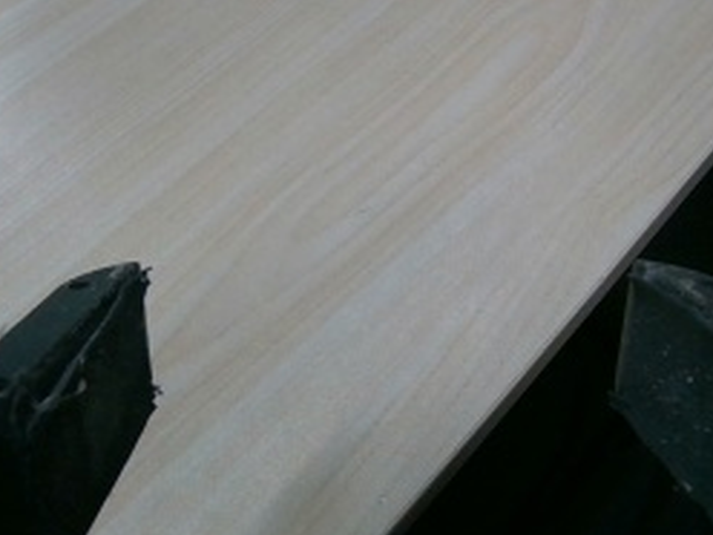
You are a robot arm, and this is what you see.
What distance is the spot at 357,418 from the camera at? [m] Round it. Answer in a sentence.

The estimated depth of the spot at 357,418 from the camera is 0.14 m.

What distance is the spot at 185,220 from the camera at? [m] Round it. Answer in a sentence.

The estimated depth of the spot at 185,220 from the camera is 0.17 m.

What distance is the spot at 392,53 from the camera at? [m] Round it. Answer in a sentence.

The estimated depth of the spot at 392,53 from the camera is 0.19 m.

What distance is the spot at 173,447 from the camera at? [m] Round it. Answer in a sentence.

The estimated depth of the spot at 173,447 from the camera is 0.14 m.

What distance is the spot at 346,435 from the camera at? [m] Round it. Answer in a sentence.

The estimated depth of the spot at 346,435 from the camera is 0.13 m.

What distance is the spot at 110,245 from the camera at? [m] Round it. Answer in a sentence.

The estimated depth of the spot at 110,245 from the camera is 0.17 m.

